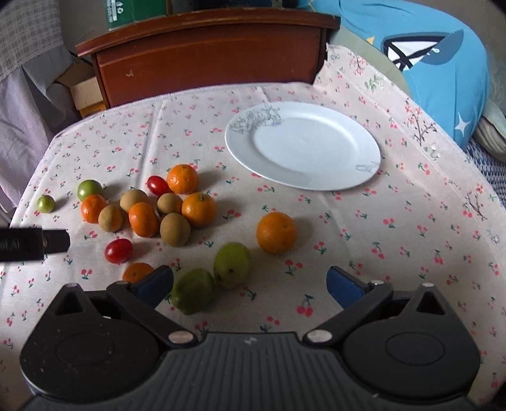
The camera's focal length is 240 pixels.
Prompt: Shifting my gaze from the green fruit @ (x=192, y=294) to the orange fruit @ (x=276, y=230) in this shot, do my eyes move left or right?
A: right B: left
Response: A

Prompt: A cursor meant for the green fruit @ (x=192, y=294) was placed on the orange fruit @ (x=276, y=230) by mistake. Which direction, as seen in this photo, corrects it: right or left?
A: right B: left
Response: B

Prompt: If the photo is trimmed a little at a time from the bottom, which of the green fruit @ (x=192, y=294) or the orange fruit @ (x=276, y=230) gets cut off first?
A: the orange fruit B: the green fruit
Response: B

